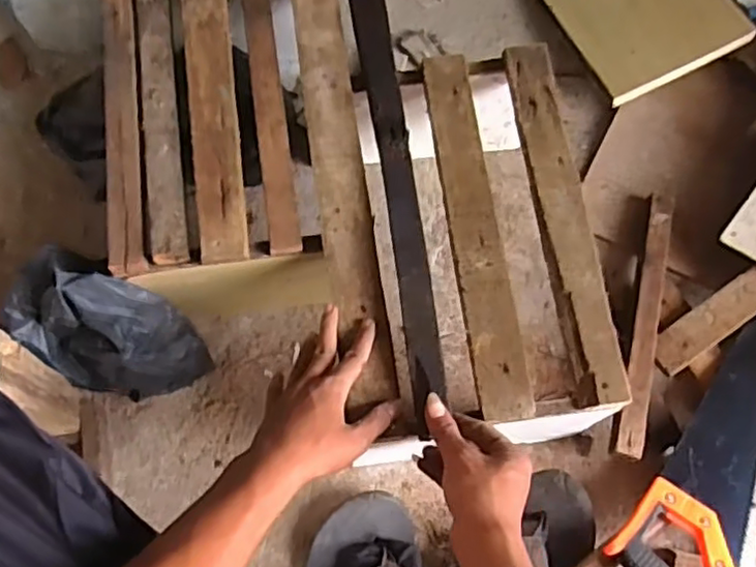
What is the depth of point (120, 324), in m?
0.637
